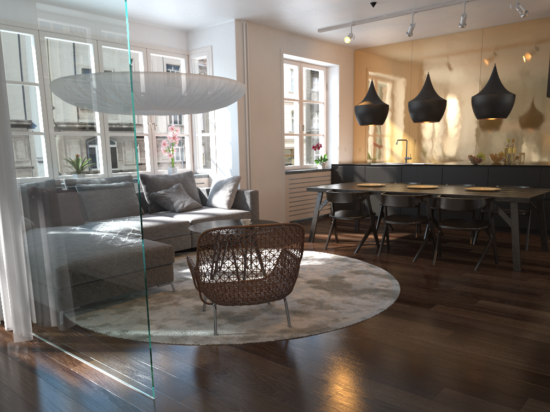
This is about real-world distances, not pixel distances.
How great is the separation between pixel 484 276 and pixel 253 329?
7.74ft

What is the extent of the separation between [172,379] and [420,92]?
4261 millimetres

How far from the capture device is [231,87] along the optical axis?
3.57 meters

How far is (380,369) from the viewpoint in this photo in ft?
8.16

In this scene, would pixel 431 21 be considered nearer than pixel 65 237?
No

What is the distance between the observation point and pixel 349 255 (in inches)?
205

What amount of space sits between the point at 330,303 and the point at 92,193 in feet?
6.35

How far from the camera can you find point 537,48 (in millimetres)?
6675

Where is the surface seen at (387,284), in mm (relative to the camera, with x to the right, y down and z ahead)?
(943, 660, 4038)

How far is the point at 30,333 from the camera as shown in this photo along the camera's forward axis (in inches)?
111

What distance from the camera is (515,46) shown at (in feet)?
22.4

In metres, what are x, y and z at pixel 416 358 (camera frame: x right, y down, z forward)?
(0.78, 0.84, 2.61)

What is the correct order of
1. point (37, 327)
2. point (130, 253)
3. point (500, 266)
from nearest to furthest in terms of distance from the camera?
point (130, 253)
point (37, 327)
point (500, 266)

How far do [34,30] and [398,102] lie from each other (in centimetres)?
642

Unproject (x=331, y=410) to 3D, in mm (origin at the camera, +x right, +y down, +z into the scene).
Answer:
(250, 908, 2093)

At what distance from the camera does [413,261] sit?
4873 millimetres

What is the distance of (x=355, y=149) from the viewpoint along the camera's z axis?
8.65 meters

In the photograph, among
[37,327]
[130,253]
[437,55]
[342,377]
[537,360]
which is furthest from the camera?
[437,55]

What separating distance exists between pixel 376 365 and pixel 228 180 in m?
3.89

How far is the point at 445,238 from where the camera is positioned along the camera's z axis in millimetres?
6078

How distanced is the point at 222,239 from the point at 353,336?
5.49 feet

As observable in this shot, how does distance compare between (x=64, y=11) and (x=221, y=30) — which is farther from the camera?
(x=221, y=30)

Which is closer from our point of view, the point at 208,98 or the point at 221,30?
the point at 208,98
